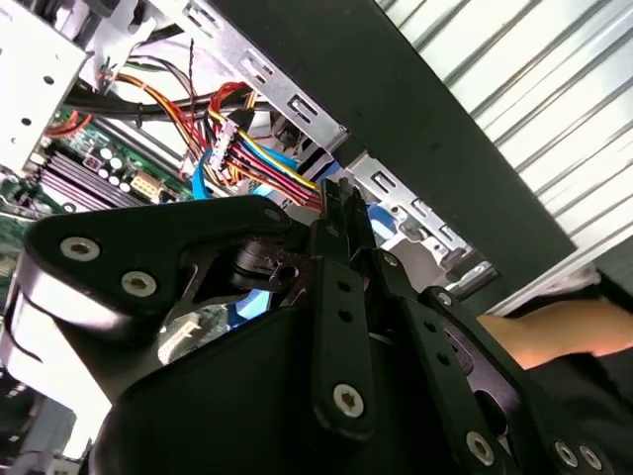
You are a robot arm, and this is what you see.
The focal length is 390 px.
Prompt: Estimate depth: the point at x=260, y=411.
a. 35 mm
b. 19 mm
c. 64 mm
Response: c

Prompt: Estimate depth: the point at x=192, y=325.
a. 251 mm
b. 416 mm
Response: b

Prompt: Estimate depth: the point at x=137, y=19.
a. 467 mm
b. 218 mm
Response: b

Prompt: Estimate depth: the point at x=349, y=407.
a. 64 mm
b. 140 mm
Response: a

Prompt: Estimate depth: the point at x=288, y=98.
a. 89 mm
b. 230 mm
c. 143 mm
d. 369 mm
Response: c

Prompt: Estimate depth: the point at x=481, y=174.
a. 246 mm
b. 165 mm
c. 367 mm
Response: b

